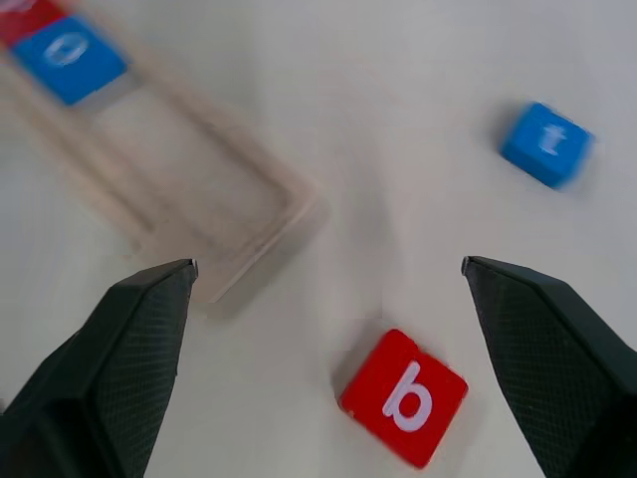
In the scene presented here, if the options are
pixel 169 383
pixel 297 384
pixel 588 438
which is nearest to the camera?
pixel 588 438

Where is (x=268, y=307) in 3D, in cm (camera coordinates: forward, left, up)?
(14.9, 1.7, -2.6)

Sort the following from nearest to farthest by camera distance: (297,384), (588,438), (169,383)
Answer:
1. (588,438)
2. (169,383)
3. (297,384)

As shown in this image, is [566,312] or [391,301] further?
[391,301]

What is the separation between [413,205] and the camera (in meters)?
0.17

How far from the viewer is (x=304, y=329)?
146 millimetres

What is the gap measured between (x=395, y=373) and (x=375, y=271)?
3.9 centimetres

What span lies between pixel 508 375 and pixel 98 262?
0.14 metres

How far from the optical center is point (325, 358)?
14.1 centimetres

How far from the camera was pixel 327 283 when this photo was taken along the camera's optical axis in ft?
0.50

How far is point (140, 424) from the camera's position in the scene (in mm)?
70

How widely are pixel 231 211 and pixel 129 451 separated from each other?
0.350 feet

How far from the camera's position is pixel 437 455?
0.13m

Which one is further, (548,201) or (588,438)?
(548,201)

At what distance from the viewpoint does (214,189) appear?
0.16 m

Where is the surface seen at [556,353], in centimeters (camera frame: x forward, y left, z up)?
(6.6, -4.2, -2.0)

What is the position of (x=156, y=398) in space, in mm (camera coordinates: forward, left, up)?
(76, 31, -31)

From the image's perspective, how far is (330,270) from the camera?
0.509ft

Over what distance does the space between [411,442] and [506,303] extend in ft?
0.24

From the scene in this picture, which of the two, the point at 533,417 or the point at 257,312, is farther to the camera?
the point at 257,312

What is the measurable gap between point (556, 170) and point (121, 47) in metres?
0.21

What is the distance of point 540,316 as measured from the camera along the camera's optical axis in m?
0.07

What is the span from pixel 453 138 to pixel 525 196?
0.135 ft
